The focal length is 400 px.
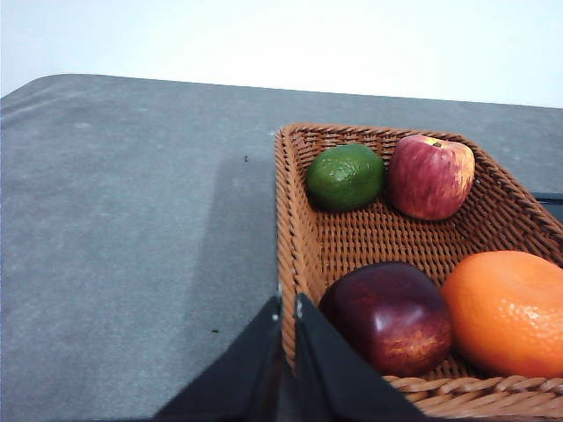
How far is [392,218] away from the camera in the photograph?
0.367 metres

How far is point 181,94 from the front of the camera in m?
0.648

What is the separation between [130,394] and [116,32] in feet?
2.030

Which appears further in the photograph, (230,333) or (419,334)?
(230,333)

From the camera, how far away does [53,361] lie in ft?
0.755

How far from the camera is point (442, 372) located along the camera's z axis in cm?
23.1

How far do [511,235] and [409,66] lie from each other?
1.585ft

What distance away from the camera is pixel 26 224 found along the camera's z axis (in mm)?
333

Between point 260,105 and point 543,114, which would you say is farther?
point 543,114

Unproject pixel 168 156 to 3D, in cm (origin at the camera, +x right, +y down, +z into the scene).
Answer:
(-14.3, -6.3, 46.1)

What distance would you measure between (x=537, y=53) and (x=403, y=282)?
68.8 centimetres

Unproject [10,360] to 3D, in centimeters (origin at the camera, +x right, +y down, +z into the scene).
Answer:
(-16.1, 8.6, 22.8)

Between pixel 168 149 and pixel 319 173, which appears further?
pixel 168 149

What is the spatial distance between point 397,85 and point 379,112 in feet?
0.335

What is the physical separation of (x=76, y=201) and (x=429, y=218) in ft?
1.039

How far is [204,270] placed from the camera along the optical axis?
1.001 feet

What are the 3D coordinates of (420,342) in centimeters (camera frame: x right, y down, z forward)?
(6.0, 6.3, 19.0)

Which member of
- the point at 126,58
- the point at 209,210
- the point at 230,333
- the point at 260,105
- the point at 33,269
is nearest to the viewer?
the point at 230,333

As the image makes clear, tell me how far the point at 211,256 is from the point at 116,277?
2.75 inches

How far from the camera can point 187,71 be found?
69.4cm

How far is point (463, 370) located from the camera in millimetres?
231

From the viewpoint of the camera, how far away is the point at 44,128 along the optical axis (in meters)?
0.492

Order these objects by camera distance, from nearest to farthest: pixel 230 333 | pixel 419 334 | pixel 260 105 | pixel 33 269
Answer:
1. pixel 419 334
2. pixel 230 333
3. pixel 33 269
4. pixel 260 105
